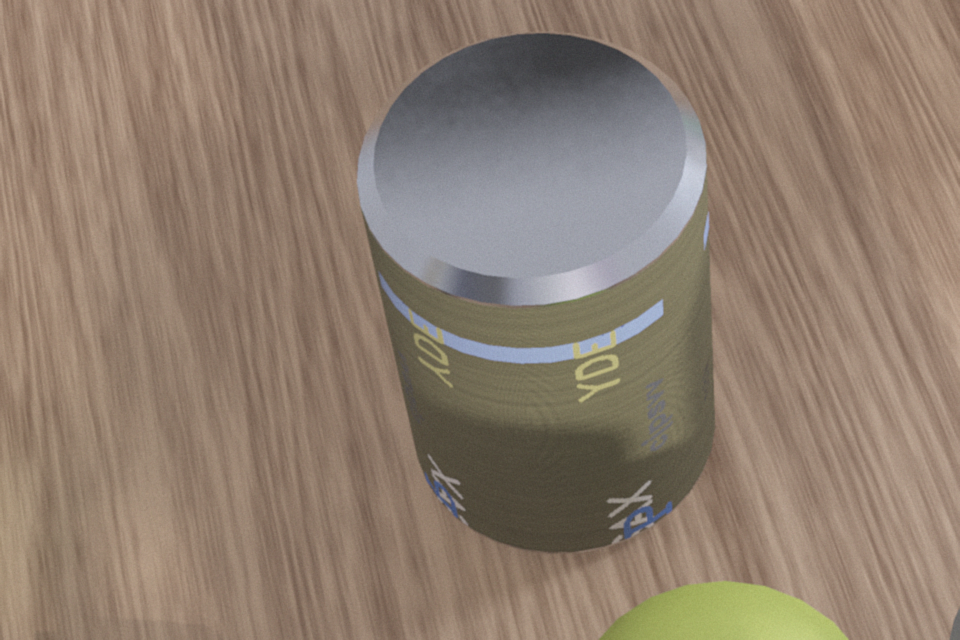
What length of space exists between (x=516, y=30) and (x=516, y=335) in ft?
0.642

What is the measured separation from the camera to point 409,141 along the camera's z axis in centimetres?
50.3

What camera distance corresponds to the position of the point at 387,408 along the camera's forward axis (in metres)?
0.597

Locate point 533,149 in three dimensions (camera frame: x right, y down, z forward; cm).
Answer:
(1.1, -3.6, 49.9)

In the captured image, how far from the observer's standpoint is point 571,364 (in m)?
0.499

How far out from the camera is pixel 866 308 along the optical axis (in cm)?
60.0

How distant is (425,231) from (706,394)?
0.096 m

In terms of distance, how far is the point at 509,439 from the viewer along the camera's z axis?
0.524m

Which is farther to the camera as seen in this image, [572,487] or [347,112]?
[347,112]

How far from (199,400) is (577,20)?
15.6 cm

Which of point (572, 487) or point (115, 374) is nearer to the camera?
point (572, 487)

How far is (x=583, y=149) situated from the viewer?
497 millimetres

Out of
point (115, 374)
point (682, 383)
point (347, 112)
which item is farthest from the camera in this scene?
point (347, 112)

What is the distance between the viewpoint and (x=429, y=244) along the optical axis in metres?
0.487

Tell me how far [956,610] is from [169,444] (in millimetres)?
198

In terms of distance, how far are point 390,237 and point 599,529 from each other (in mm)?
103

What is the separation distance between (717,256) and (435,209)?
0.464ft

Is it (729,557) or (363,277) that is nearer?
(729,557)

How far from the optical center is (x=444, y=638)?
0.558 m

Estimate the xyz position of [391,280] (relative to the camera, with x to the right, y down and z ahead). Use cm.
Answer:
(-1.9, -0.8, 50.1)

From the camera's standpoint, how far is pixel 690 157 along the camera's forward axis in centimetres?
49.4

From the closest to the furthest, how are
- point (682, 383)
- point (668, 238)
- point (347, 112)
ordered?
point (668, 238), point (682, 383), point (347, 112)

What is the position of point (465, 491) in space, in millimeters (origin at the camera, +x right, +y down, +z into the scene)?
(-3, 40, 554)
